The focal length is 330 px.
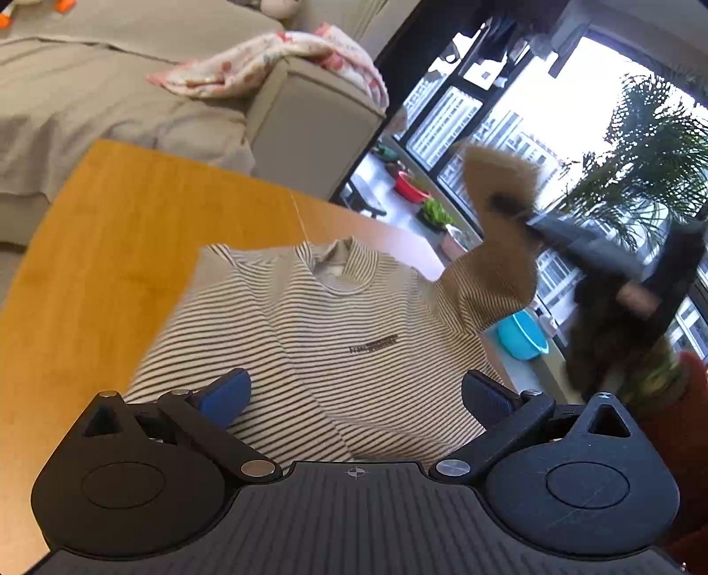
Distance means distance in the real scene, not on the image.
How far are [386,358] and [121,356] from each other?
19.5cm

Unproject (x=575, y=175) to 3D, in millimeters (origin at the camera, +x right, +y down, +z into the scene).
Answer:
(1391, -739, 1668)

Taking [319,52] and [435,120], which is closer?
[319,52]

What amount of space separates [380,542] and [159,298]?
223mm

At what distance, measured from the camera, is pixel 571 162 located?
5.917 ft

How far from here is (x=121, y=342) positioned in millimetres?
169

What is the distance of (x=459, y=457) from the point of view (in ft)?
0.208

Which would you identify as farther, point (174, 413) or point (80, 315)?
point (80, 315)

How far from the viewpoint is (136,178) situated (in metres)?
0.268

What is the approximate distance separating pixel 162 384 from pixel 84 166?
264mm

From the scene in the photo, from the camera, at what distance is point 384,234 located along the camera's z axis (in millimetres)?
501

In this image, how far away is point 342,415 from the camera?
205 mm

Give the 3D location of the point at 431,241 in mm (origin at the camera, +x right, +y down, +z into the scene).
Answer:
(534, -356, 2266)

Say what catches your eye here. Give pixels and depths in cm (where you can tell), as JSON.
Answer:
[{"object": "blue basin", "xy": [522, 341], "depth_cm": 172.0}, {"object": "palm plant", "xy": [655, 168]}, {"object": "grey sofa", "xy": [305, 115], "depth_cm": 60.2}, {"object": "pink patterned blanket", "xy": [251, 63], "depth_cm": 62.1}, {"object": "wooden table", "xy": [110, 248], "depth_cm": 20.5}]

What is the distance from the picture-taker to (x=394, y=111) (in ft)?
4.021

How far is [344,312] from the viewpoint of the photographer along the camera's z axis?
268 mm

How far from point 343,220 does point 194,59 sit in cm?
93.7

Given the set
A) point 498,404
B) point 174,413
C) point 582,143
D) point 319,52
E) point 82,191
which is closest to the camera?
point 174,413
